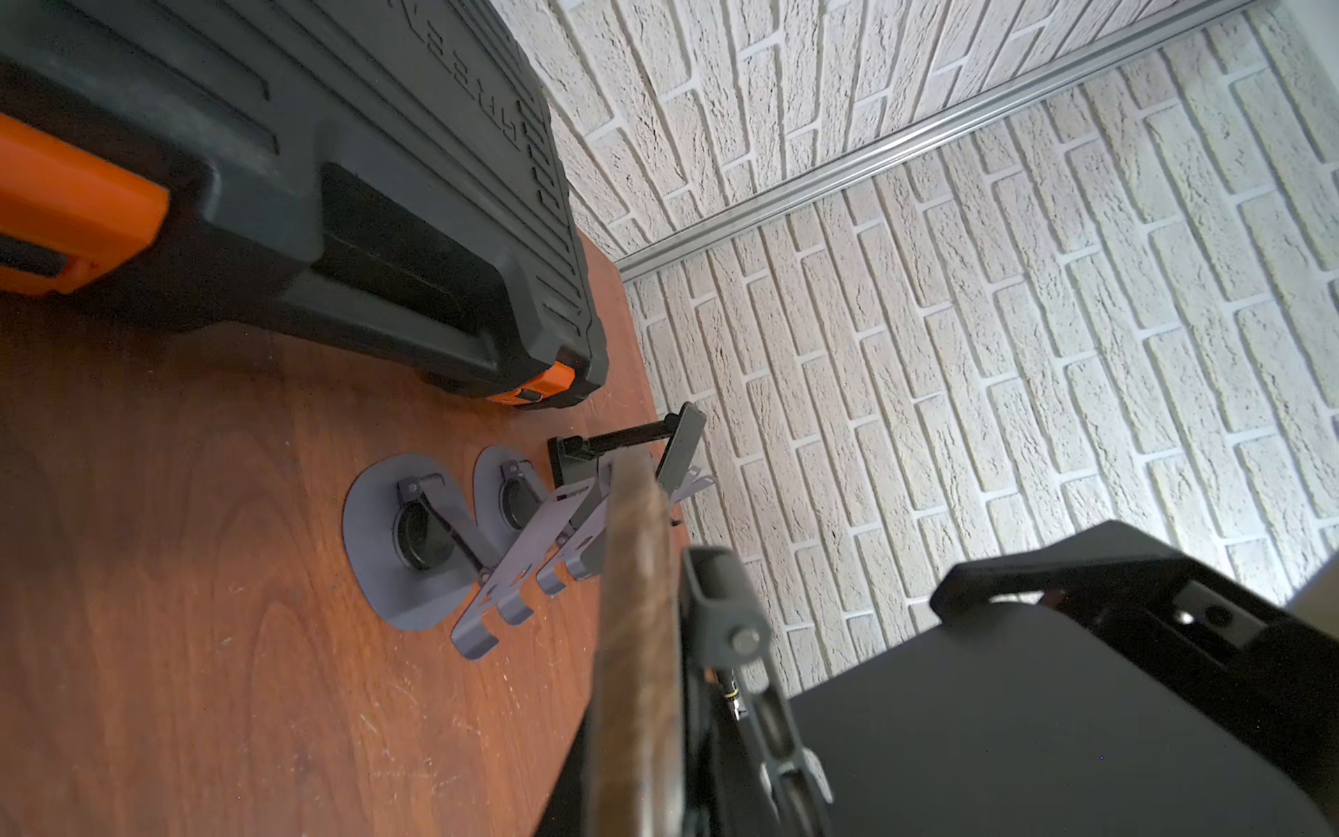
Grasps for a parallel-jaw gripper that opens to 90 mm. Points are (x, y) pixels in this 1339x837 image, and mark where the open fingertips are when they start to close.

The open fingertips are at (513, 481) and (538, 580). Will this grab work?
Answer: Yes

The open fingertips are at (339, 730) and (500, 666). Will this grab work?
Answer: No

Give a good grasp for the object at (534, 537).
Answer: [[511, 479], [539, 581]]

